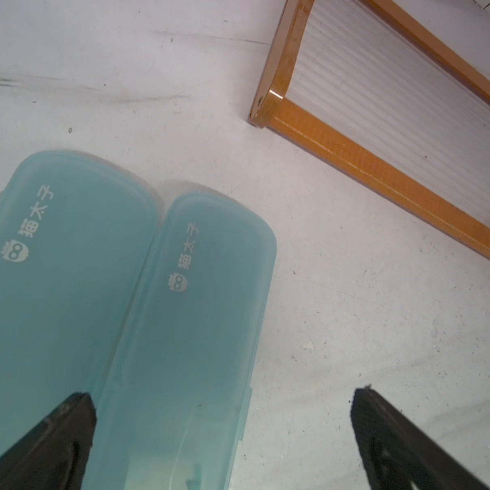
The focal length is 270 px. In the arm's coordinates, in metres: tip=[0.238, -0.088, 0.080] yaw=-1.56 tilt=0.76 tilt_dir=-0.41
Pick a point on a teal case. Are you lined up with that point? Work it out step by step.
Teal case: at (42, 327)
Spot straight below the gripper: (177, 371)
Error right in the picture ≈ -0.062 m
Error up in the picture ≈ 0.022 m
Picture right, in the arm's axes = (cos(yaw), sin(yaw)) = (cos(-1.56), sin(-1.56)) = (0.011, -1.000)
Picture up, in the arm's axes = (-sin(yaw), cos(yaw)) = (1.000, 0.011)
Move = error right × picture right + error up × picture up = -0.062 × (0.011, -1.000) + 0.022 × (1.000, 0.011) = (0.021, 0.062) m
Goal = tip + move = (0.238, -0.088) + (0.021, 0.062) = (0.259, -0.026) m
Distance to move = √(0.021² + 0.062²) = 0.065 m
Lined up (within 0.02 m)? 0.065 ≥ 0.02, so no
